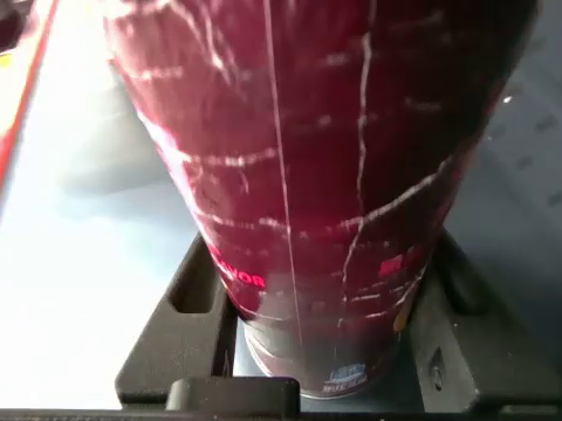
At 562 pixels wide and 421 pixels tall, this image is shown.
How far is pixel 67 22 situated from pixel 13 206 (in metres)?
0.256

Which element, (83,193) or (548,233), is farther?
(83,193)

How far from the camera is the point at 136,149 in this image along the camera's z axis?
0.873ft

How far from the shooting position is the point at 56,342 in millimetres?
187

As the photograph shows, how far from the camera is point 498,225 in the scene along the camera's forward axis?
199 mm

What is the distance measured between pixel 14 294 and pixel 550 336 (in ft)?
0.863

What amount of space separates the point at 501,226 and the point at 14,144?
325mm

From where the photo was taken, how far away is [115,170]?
0.836 ft

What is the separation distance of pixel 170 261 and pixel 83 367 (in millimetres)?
62

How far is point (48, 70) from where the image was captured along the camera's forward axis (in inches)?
13.49

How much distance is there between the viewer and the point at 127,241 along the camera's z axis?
0.218 meters

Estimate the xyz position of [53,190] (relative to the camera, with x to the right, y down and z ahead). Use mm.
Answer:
(-146, -13, 249)

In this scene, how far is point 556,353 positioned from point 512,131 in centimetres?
10.5

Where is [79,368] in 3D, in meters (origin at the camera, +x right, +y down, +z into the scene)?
(-0.093, 0.073, 0.178)

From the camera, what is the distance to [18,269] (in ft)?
0.701

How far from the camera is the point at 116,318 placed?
7.52 inches

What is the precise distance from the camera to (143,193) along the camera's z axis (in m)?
0.240

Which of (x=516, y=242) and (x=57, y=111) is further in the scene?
(x=57, y=111)

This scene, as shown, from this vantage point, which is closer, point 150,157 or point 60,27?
point 150,157

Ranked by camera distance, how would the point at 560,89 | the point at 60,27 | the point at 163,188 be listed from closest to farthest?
the point at 560,89 < the point at 163,188 < the point at 60,27

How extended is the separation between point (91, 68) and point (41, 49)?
73mm

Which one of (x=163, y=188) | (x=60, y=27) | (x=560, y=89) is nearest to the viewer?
(x=560, y=89)

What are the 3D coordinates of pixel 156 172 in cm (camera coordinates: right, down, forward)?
(-8.0, -2.5, 24.9)
